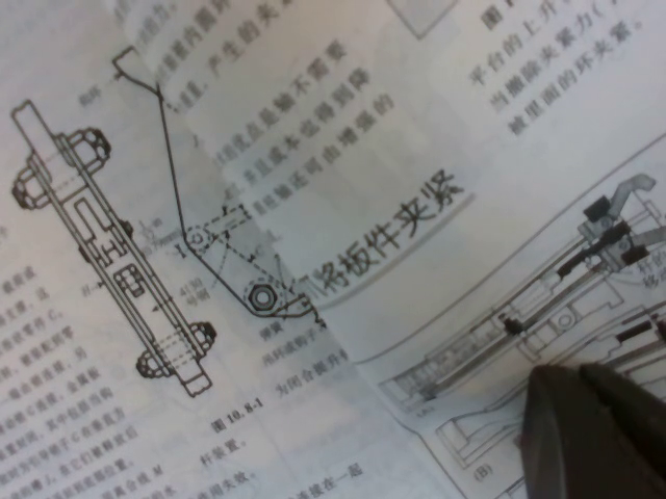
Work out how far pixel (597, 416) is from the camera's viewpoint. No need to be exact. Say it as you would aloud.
Ninety-one millimetres.
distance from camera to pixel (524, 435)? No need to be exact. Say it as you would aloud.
One hundred fourteen millimetres.
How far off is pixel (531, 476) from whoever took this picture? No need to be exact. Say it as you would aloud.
One hundred eight millimetres.
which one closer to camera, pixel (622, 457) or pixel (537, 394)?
Pixel (622, 457).
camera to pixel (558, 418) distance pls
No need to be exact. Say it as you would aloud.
Ninety-two millimetres.
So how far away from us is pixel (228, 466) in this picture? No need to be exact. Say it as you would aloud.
One hundred twenty-nine millimetres.
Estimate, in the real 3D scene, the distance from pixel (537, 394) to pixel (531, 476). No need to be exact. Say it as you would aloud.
Fifteen millimetres.
